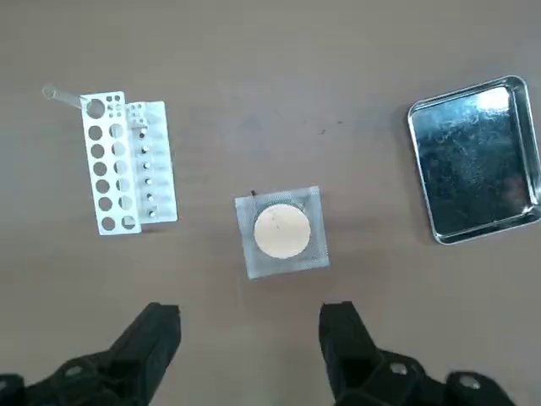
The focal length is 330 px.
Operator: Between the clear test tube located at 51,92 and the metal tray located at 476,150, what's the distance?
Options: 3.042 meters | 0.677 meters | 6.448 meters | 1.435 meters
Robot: 0.677 meters
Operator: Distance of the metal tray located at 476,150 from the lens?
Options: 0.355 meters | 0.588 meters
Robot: 0.588 meters
